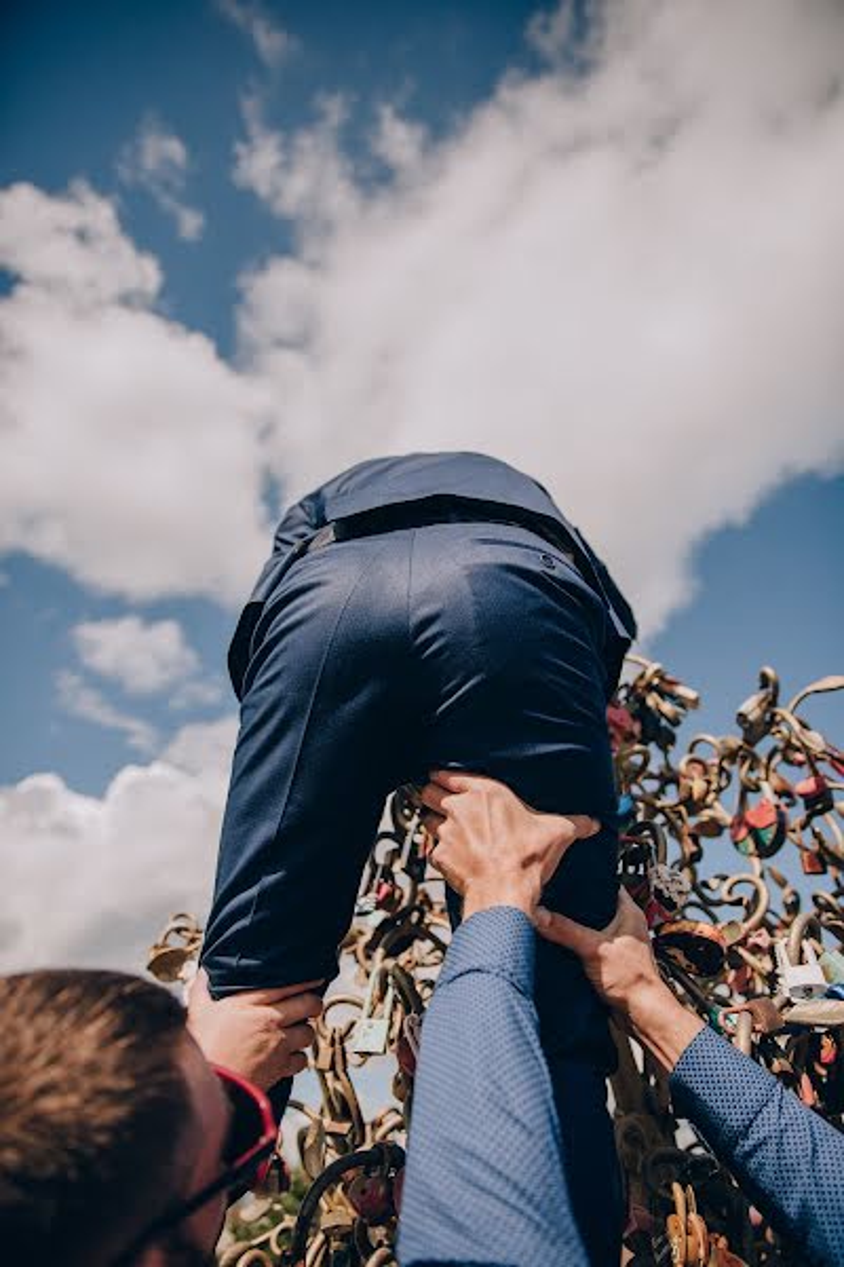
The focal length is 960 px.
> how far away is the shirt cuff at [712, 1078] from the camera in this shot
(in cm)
Roughly 75.8cm.
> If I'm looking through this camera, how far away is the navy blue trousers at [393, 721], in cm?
Looks like 81.8cm.
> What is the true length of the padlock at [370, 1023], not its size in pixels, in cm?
About 8.5cm.
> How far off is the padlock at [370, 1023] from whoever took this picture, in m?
Roughly 0.967m.
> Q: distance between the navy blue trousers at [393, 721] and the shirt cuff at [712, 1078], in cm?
roughly 38.0cm
